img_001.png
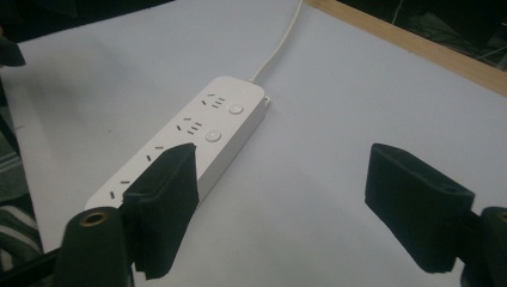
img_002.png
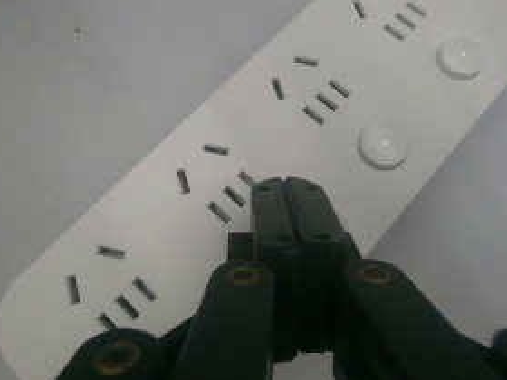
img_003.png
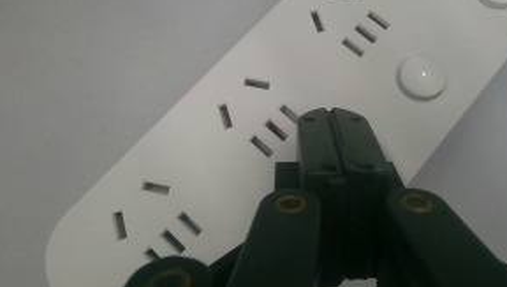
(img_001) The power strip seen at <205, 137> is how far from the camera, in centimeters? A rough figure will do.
Approximately 25 cm.

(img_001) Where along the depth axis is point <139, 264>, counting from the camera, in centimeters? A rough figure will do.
Approximately 7 cm.

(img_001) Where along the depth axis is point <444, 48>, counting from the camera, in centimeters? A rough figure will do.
Approximately 41 cm.

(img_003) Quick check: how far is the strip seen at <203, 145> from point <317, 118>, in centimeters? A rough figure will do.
Approximately 4 cm.

